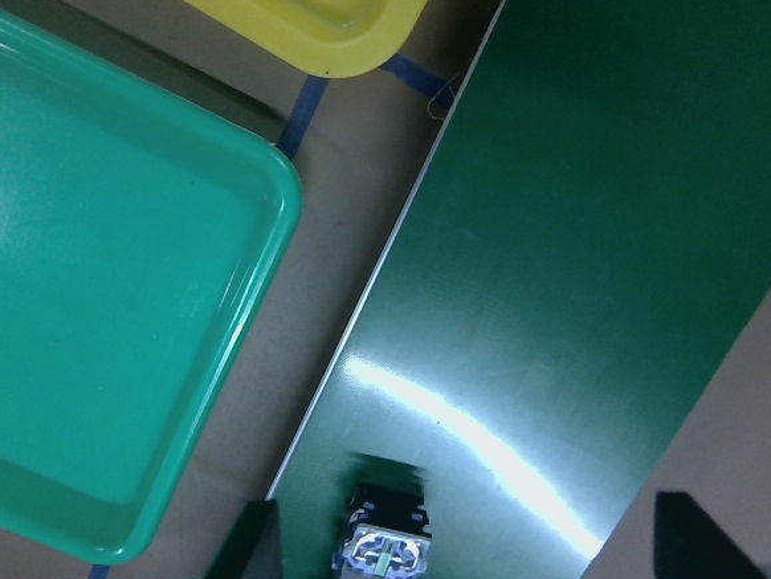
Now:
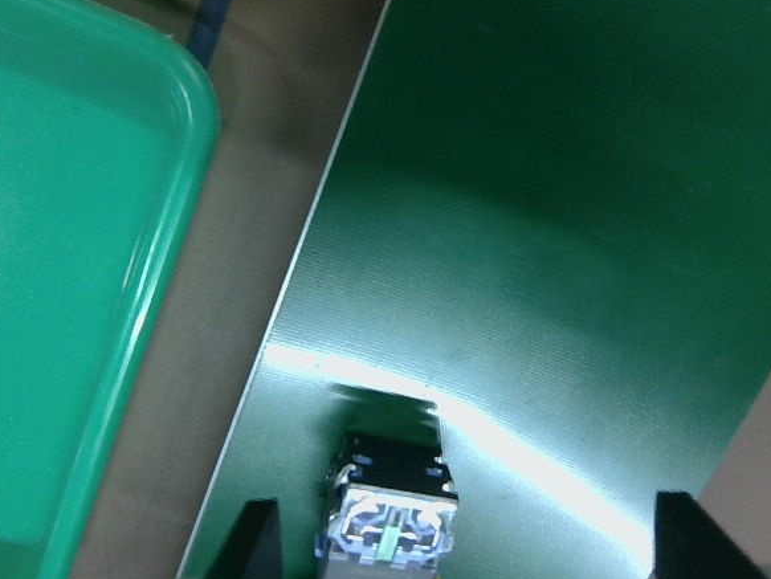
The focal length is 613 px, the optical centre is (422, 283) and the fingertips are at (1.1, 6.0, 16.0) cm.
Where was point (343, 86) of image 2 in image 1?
[393, 180]
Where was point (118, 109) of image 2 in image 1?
[224, 185]
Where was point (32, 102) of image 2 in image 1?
[162, 177]
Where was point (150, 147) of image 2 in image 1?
[246, 213]
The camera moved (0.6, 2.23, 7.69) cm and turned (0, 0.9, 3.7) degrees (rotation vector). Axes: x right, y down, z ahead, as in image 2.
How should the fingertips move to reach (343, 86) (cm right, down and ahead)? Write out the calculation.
Same point in image 1: (393, 180)
Lens distortion: small
Corrected for the turn = (393, 180) rotated by (0, -0.9, -3.7) degrees = (377, 182)
Shift in y = 182 - 86 = 96 px
Pixels from centre = 182 - 283 = -101 px
Depth = (focal length × move down - pixels from centre × move ahead) / shift = (613 × 2.23 - (-101) × 7.69) / 96 = (1366.99 - (-776.69)) / 96 = 2143.68 / 96 = 22.3 cm
Right of the camera = (x - centre x) × depth / focal length = (343 - 422) × 22.3 / 613 = -2.9 cm
Down from the camera = (y - centre y) × depth / focal length = (86 - 283) × 22.3 / 613 = -7.2 cm
From the fingertips = (right, down, depth) - fingertips = (-2.9, -7.2, 22.3) - (1.1, 6.0, 16.0) = (-4.0, -13.2, 6.3) cm
If I closed now, would that point be between the fingertips? no
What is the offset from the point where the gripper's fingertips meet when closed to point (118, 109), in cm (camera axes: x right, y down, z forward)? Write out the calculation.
Same point in image 1: (224, 185)
Lens distortion: small
Corrected for the turn = (224, 185) rotated by (0, -0.9, -3.7) degrees = (207, 198)
Shift in x = 207 - 118 = 89 px
Pixels from centre = 207 - 422 = -215 px
Depth = (focal length × move right - pixels from centre × move ahead) / shift = (613 × 0.6 - (-215) × 7.69) / 89 = (367.8 - (-1653.35)) / 89 = 2021.15 / 89 = 22.7 cm
Right of the camera = (x - centre x) × depth / focal length = (118 - 422) × 22.7 / 613 = -11.3 cm
Down from the camera = (y - centre y) × depth / focal length = (109 - 283) × 22.7 / 613 = -6.4 cm
From the fingertips = (right, down, depth) - fingertips = (-11.3, -6.4, 22.7) - (1.1, 6.0, 16.0) = (-12.4, -12.4, 6.7) cm
If I closed now, would that point be between the fingertips? no
